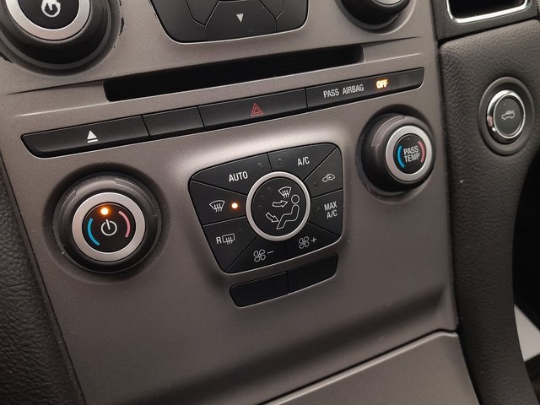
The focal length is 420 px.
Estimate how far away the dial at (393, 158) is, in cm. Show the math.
Edges: (397, 114), (397, 191)
Actual size ≈ 4.4 cm
Size in the image = 191 - 114 = 77 px
Depth = focal length * actual size / size in the image = 420 * 4.4 / 77 = 24.0 cm
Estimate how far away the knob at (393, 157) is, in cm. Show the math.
Edges: (398, 114), (398, 191)
Actual size ≈ 4.4 cm
Size in the image = 191 - 114 = 77 px
Depth = focal length * actual size / size in the image = 420 * 4.4 / 77 = 24.0 cm
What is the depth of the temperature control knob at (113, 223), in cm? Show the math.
Edges: (53, 223), (161, 223)
Actual size ≈ 4.9 cm
Size in the image = 161 - 53 = 108 px
Depth = focal length * actual size / size in the image = 420 * 4.9 / 108 = 19.1 cm
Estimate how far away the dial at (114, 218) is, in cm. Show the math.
Edges: (53, 221), (161, 221)
Actual size ≈ 4.9 cm
Size in the image = 161 - 53 = 108 px
Depth = focal length * actual size / size in the image = 420 * 4.9 / 108 = 19.1 cm
